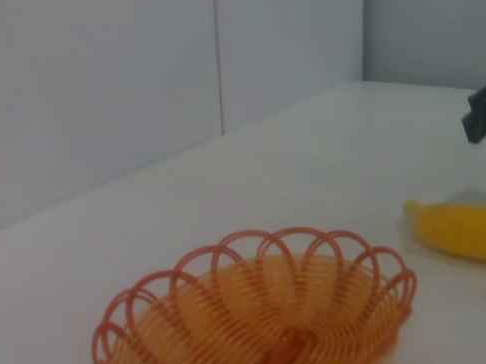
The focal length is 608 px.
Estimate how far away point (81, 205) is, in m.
0.548
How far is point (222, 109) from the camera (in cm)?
71.2
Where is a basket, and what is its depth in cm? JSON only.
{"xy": [269, 306], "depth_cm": 34.6}
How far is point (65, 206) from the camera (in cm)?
54.7
